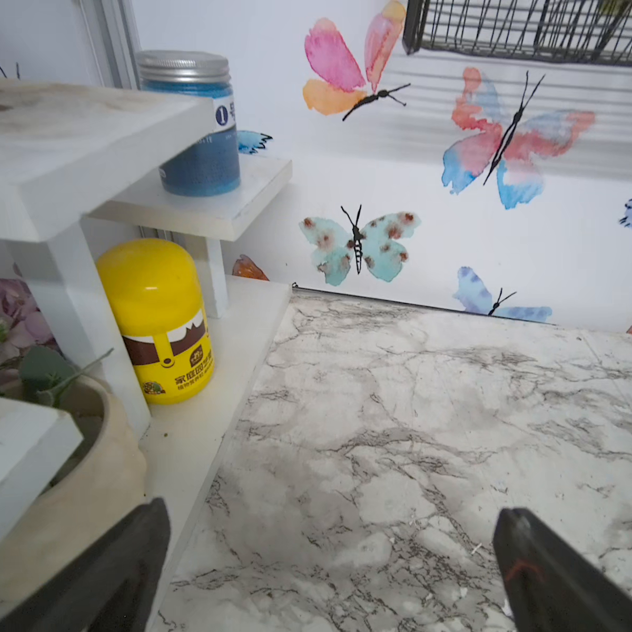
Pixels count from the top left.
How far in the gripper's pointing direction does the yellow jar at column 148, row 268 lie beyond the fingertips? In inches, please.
approx. 7.0 in
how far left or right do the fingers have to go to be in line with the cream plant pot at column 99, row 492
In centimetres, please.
left 12.5 cm
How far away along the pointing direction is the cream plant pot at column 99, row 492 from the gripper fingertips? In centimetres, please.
approx. 6.9 cm
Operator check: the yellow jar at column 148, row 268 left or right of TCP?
left
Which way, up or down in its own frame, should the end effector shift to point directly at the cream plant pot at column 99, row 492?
down
